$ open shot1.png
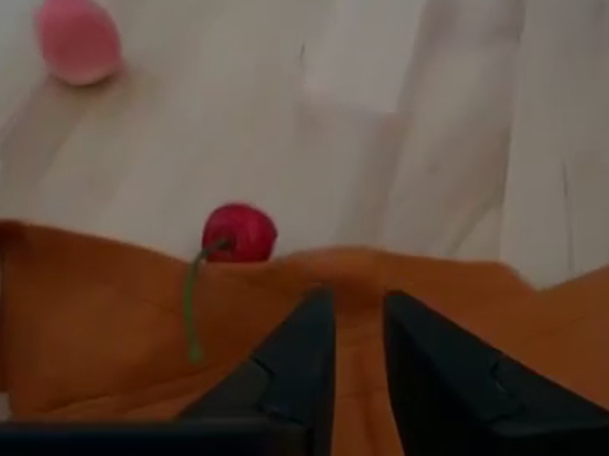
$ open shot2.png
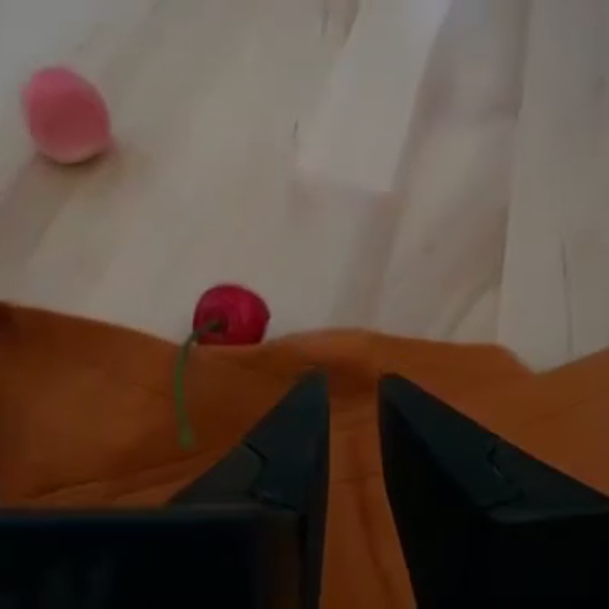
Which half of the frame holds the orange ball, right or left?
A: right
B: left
B
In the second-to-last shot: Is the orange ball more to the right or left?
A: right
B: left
B
